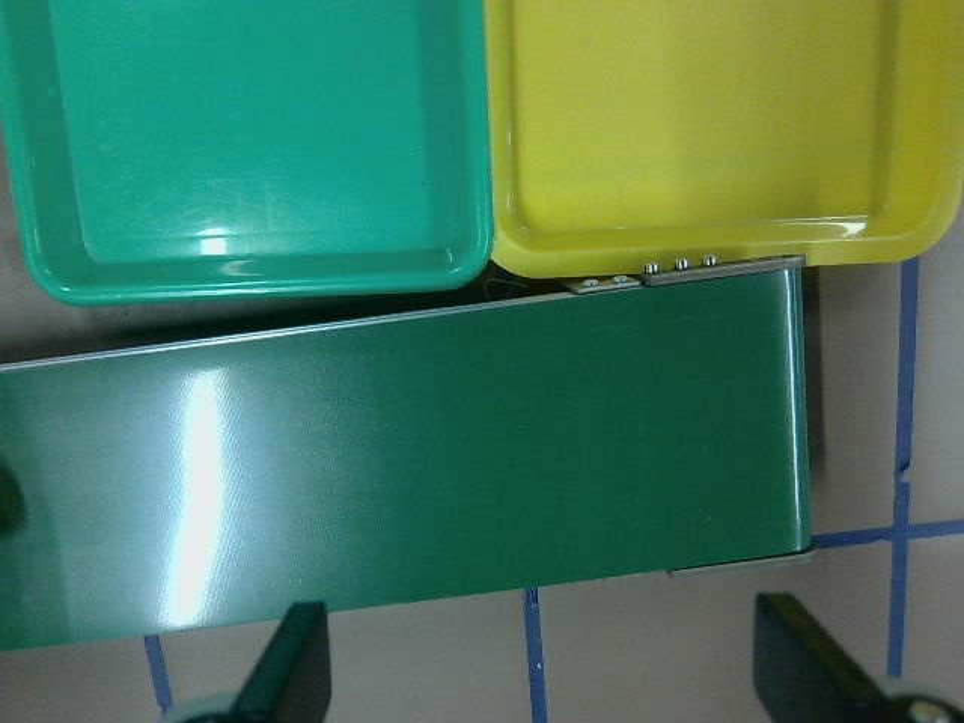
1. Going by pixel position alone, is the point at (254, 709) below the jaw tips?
Yes.
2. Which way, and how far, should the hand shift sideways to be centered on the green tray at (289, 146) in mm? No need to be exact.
Should be 120 mm to the left.
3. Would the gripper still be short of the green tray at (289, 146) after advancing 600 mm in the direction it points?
No
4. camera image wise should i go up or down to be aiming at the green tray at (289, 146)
Head up to aim at the green tray at (289, 146).
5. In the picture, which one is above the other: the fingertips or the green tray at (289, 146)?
The green tray at (289, 146) appears above the fingertips in the picture.
